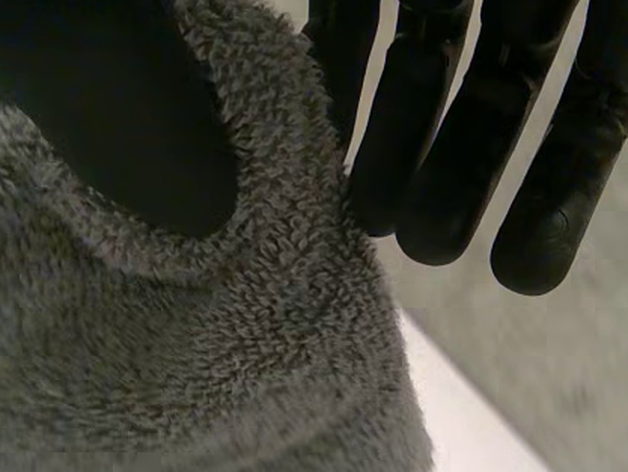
Question: Estimate the distance between the camera and the point at (548, 427). Report lengths in meters. Answer in a sentence.
Answer: It's 0.585 meters away.

Question: Estimate the distance between the camera and the point at (425, 382). Report lengths in meters. Answer in a sentence.
Answer: It's 0.573 meters away.

Question: Estimate the distance between the camera and the point at (627, 217). Report lengths in meters. Answer in a sentence.
Answer: It's 0.571 meters away.

Question: Estimate the distance between the camera and the point at (515, 358). Report lengths in meters. Answer in a sentence.
Answer: It's 0.612 meters away.

